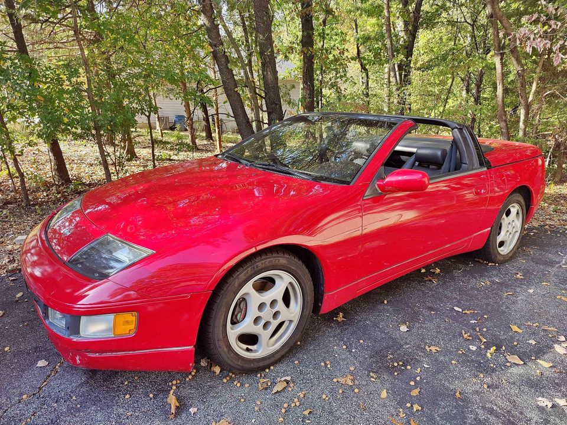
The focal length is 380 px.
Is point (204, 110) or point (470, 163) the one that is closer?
point (470, 163)

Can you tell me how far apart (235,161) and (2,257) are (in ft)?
8.88

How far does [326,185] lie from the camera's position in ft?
8.29

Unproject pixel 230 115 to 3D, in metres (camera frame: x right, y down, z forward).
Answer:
(-0.98, -1.78, 7.02)

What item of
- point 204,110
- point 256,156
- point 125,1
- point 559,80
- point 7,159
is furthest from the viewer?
point 204,110

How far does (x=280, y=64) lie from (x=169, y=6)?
27.5ft

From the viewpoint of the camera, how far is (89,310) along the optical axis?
176cm

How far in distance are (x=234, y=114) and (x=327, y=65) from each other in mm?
4694

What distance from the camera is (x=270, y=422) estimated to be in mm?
1933

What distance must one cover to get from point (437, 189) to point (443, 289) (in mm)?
965

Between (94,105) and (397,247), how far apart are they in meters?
4.29

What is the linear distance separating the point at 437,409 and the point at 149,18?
22.7ft

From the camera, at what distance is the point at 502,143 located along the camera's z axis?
4.18 m

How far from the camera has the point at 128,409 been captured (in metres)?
1.97

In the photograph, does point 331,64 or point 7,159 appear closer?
point 7,159

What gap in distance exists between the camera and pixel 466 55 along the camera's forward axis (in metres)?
11.3

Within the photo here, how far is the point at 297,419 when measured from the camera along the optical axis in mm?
1951

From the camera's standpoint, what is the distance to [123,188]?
275 cm

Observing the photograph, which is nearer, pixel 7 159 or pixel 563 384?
pixel 563 384

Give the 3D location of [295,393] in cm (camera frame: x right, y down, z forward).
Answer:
(7, 101, 212)

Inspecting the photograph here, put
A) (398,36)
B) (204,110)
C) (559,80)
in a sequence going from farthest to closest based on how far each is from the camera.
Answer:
(204,110), (398,36), (559,80)

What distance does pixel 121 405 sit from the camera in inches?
78.4

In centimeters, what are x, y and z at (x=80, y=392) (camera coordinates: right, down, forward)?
(-110, 98, 207)
